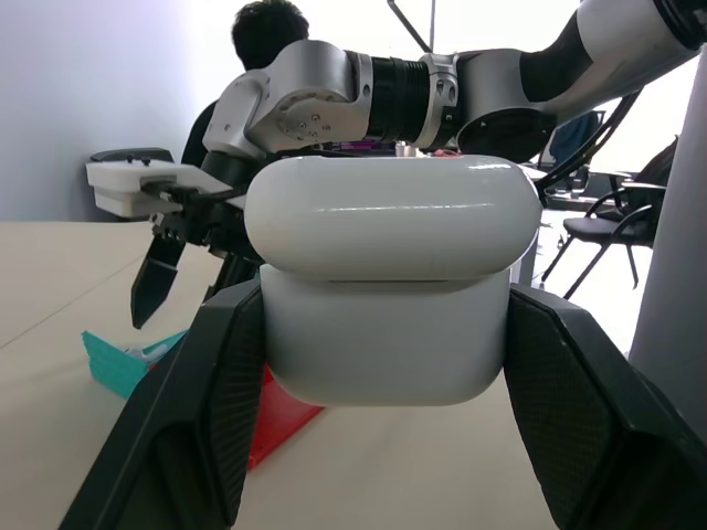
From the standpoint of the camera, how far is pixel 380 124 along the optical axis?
0.305 meters

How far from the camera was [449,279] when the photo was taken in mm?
81

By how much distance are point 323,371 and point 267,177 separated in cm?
4.0

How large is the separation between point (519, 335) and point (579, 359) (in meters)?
0.021

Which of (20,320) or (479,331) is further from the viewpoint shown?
(20,320)

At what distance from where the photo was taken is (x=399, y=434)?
0.916ft

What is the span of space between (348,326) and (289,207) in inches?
1.03

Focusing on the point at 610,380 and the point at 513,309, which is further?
the point at 513,309

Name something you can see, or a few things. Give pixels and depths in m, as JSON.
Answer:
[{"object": "case", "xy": [392, 275], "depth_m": 0.079}]

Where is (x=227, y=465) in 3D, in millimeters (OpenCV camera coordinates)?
(-19, 31, 67)

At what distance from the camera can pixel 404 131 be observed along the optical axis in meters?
0.313

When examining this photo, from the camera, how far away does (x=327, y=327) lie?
8.5 centimetres

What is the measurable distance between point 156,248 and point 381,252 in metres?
0.261

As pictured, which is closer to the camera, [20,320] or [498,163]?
[498,163]

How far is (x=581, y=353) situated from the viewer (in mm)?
65

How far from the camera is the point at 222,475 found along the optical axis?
0.213ft

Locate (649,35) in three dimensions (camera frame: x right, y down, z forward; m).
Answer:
(0.167, -0.130, 0.241)

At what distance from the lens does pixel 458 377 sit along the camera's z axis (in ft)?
0.284
